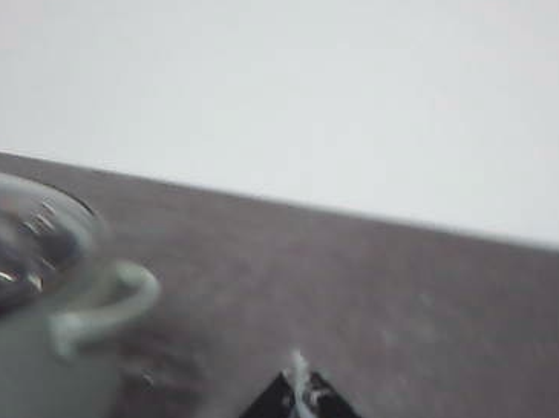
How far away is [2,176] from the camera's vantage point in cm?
48.1

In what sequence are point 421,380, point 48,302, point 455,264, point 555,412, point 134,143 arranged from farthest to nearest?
point 134,143 > point 455,264 > point 421,380 > point 555,412 > point 48,302

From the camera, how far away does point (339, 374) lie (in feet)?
1.721

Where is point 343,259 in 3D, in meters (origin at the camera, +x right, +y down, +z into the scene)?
(0.068, 0.053, 0.722)

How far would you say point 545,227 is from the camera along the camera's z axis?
2.561 feet

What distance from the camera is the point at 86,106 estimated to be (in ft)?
3.083

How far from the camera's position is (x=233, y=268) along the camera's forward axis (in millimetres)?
692

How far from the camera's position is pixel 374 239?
774 millimetres

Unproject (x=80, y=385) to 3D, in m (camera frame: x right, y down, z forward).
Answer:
(-0.109, 0.097, 0.377)

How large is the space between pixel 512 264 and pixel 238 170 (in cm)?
36.1

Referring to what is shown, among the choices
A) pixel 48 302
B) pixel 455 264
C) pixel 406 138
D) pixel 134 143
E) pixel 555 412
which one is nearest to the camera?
pixel 48 302

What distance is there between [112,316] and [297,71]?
524 millimetres

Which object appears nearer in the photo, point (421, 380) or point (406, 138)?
point (421, 380)

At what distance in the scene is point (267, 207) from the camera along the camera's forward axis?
0.855 meters

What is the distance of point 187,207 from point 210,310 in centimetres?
25.1

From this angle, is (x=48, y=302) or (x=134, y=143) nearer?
(x=48, y=302)

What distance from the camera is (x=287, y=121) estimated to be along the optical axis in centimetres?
84.8

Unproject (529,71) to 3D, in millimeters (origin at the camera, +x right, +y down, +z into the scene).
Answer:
(262, -144, 730)

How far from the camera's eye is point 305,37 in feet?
2.638

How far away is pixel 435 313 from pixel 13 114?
2.188ft

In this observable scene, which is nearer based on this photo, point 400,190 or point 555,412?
point 555,412

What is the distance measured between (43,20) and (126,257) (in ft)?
1.273

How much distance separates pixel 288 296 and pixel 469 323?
0.544ft
